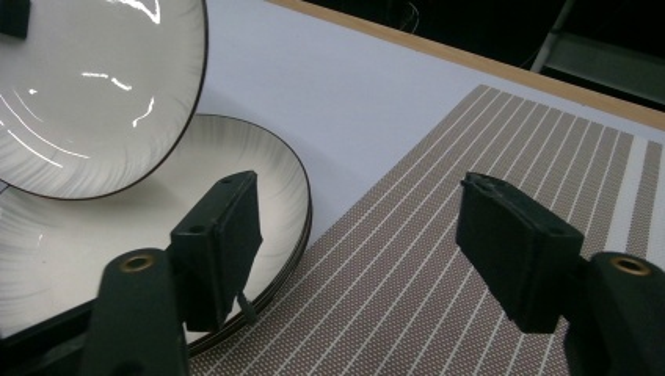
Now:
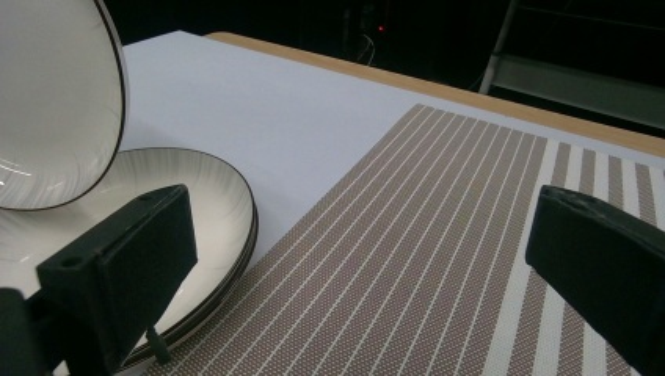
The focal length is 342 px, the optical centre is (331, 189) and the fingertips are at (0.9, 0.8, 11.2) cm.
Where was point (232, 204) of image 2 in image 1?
[283, 183]
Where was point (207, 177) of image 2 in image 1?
[255, 150]
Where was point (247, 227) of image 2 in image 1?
[302, 212]
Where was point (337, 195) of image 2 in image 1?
[395, 180]
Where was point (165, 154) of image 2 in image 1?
[210, 122]
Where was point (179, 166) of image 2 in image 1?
[224, 135]
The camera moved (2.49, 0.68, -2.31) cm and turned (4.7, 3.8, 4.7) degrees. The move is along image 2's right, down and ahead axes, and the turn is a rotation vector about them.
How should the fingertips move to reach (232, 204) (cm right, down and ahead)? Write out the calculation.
Same point in image 1: (283, 183)
Lens distortion: small
Without the rotation = (283, 183) rotated by (-4.7, -3.8, -4.7) degrees = (260, 216)
Shift in x = 260 − 232 = 28 px
Pixels from centre = 260 − 331 = -71 px
Depth = (focal length × move right − pixels from centre × move ahead) ÷ shift = (342 × 2.49 − (-71) × (-2.31)) ÷ 28 = (851.58 − 164.01) ÷ 28 = 687.57 ÷ 28 = 24.6 cm
Right of the camera = (x − centre x) × depth ÷ focal length = (232 − 331) × 24.6 ÷ 342 = -7.1 cm
Down from the camera = (y − centre y) × depth ÷ focal length = (204 − 189) × 24.6 ÷ 342 = 1.1 cm
From the fingertips = (right, down, depth) − fingertips = (-7.1, 1.1, 24.6) − (0.9, 0.8, 11.2) = (-8.0, 0.3, 13.4) cm
Is that point where the fingertips would close? no
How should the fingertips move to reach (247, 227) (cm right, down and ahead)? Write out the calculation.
Same point in image 1: (302, 212)
Lens distortion: small
Without the rotation = (302, 212) rotated by (-4.7, -3.8, -4.7) degrees = (282, 244)
Shift in x = 282 − 247 = 35 px
Pixels from centre = 282 − 331 = -49 px
Depth = (focal length × move right − pixels from centre × move ahead) ÷ shift = (342 × 2.49 − (-49) × (-2.31)) ÷ 35 = (851.58 − 113.19) ÷ 35 = 738.39 ÷ 35 = 21.1 cm
Right of the camera = (x − centre x) × depth ÷ focal length = (247 − 331) × 21.1 ÷ 342 = -5.2 cm
Down from the camera = (y − centre y) × depth ÷ focal length = (227 − 189) × 21.1 ÷ 342 = 2.3 cm
From the fingertips = (right, down, depth) − fingertips = (-5.2, 2.3, 21.1) − (0.9, 0.8, 11.2) = (-6.1, 1.5, 9.9) cm
Is that point where the fingertips would close? no
